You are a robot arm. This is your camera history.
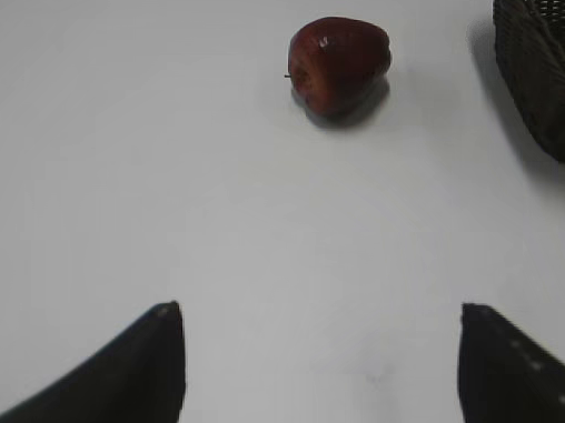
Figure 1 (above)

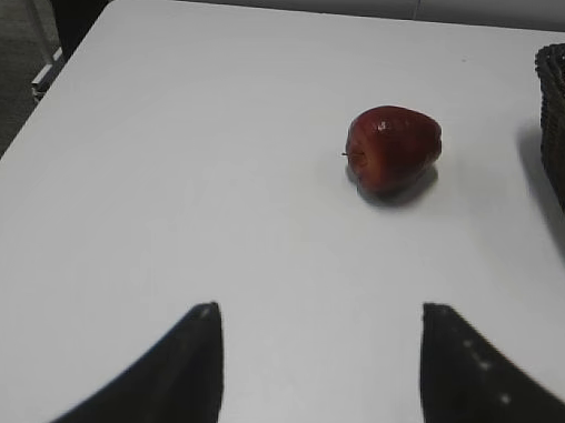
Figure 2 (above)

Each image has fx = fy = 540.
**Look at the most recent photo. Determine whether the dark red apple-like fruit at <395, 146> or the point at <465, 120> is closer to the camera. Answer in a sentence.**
It looks like the dark red apple-like fruit at <395, 146> is nearer.

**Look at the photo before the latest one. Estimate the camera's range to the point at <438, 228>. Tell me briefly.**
Depth: 39.2 centimeters.

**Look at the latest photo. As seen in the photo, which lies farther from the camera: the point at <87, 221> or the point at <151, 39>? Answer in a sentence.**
The point at <151, 39> is deeper.

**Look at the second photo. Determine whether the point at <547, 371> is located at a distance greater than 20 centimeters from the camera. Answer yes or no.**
yes

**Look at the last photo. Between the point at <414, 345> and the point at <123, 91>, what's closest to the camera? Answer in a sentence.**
The point at <414, 345> is closest.

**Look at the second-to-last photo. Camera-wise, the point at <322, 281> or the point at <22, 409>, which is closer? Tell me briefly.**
Going with the point at <22, 409>.

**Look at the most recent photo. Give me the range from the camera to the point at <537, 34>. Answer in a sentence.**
Its depth is about 66.1 centimeters.

